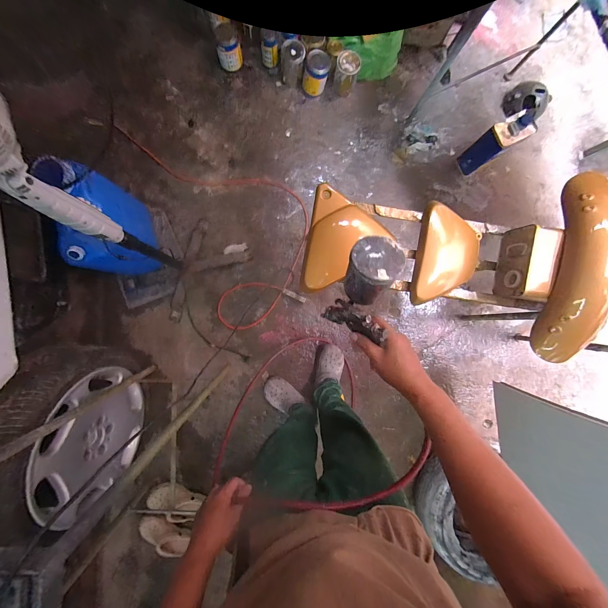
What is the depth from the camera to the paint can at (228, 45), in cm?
120.1
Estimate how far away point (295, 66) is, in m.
1.16
